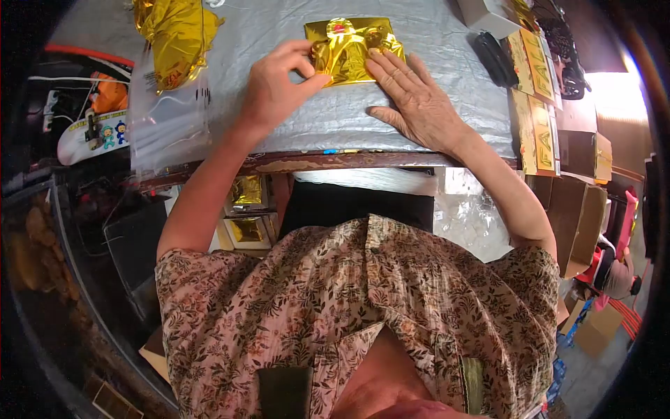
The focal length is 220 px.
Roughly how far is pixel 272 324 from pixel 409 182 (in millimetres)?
404

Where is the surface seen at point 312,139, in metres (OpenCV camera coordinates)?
(-0.025, -0.097, 0.289)

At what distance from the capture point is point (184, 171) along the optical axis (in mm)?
305

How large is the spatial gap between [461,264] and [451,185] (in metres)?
0.70

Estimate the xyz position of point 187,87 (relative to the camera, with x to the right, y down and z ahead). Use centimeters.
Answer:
(-25.2, -21.3, 27.2)

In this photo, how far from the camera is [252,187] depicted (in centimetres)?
81.7

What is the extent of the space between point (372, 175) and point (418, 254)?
0.24 meters

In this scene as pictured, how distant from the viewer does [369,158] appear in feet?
0.95

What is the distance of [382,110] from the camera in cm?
26.7

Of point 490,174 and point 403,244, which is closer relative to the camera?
point 490,174

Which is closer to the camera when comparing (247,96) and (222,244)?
(247,96)

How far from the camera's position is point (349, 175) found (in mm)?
462

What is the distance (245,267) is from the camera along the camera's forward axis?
0.32 meters

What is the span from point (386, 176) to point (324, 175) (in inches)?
5.45

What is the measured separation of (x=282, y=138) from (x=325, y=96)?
8.7cm

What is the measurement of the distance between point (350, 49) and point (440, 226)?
3.496ft

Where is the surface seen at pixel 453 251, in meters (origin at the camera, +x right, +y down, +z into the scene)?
(0.203, 0.070, 0.310)

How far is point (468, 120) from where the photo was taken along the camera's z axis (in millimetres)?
275

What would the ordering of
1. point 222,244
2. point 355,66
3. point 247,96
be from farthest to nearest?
point 222,244 > point 355,66 > point 247,96

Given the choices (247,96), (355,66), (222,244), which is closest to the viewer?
(247,96)

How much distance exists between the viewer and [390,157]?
0.940ft

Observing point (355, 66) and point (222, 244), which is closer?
point (355, 66)

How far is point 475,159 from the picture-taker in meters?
0.23
